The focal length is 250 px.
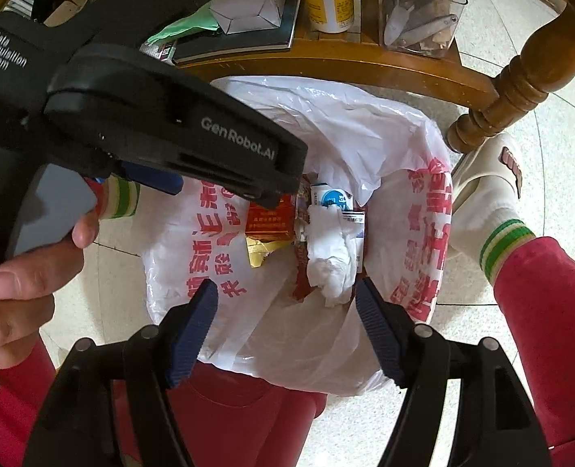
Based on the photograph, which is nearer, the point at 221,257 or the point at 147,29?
the point at 147,29

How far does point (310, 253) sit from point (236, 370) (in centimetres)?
17.0

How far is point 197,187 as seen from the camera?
21.9cm

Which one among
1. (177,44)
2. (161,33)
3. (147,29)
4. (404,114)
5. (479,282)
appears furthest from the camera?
(479,282)

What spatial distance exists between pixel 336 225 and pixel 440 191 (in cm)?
17.0

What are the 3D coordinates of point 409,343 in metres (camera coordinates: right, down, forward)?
(0.043, 0.040, 0.075)

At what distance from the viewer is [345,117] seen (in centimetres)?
16.2

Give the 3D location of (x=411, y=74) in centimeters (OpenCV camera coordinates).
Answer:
(12.6, -15.9, 19.3)

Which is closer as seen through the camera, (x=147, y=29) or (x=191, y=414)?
(x=147, y=29)

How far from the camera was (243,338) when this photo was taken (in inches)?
7.80

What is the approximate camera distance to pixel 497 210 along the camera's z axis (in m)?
0.23

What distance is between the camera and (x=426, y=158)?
14.6 cm

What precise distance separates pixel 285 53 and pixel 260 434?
1.324 ft

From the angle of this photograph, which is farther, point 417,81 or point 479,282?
point 479,282

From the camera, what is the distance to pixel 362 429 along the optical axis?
37.1 centimetres

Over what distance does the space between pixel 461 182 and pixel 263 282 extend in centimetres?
31.2

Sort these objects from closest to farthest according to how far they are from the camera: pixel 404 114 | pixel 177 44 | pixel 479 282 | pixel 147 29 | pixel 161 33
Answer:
pixel 147 29 < pixel 404 114 < pixel 161 33 < pixel 177 44 < pixel 479 282

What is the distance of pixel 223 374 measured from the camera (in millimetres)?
278

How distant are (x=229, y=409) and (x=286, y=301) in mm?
147

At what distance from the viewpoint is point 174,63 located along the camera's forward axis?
230 millimetres

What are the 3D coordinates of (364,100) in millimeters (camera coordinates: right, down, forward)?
(51, -87, 142)

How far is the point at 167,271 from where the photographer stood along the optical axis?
0.20m

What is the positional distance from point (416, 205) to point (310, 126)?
10.5 cm
